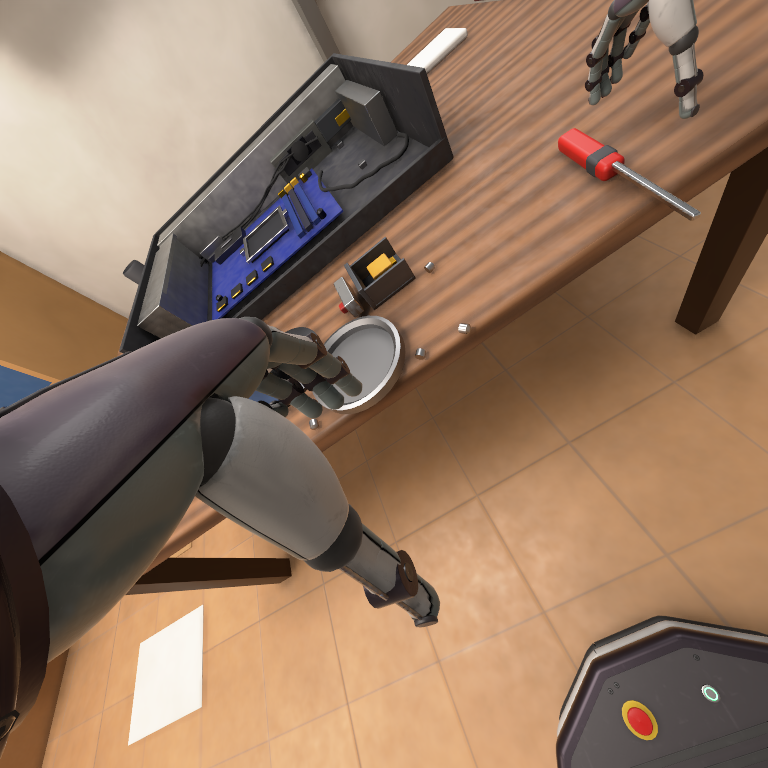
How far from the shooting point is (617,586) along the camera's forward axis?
31.12 inches

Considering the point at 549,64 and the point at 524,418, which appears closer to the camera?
the point at 549,64

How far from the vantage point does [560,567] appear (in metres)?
0.862

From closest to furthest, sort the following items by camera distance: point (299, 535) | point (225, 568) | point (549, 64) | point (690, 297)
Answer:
point (299, 535) < point (549, 64) < point (690, 297) < point (225, 568)

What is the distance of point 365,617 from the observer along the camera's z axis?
3.470ft

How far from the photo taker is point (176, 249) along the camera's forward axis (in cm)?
104.3

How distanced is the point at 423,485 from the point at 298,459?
1.145 m

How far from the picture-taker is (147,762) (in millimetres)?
1225

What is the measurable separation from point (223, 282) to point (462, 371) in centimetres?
92.8

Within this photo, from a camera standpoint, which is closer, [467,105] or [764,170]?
[764,170]

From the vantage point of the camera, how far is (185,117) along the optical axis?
1596 millimetres

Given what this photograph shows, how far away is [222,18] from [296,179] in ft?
3.923

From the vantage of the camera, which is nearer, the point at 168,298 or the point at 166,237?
the point at 168,298

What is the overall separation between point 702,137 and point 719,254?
45.5 centimetres

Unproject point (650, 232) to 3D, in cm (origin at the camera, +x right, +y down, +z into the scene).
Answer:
(98.8, -56.2, 114.9)

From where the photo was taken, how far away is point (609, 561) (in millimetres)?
818

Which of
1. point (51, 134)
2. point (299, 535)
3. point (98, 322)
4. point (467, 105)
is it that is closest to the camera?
point (299, 535)

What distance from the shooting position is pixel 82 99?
1441mm

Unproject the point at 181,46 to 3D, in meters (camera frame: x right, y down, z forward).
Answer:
(-0.936, -1.560, 1.432)

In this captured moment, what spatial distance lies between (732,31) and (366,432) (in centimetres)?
134.4

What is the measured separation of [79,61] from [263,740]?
280.6 centimetres

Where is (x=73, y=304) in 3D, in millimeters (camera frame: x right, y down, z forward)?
(-1899, -486, 1895)

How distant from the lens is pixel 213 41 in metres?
1.454
